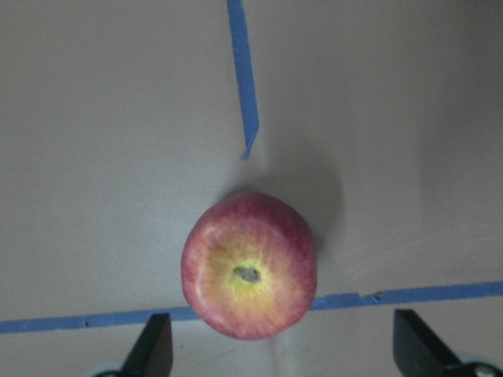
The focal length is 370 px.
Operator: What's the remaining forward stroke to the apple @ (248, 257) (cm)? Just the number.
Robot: 1.4
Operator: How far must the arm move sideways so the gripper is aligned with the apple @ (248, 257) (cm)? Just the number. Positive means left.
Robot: 1.4
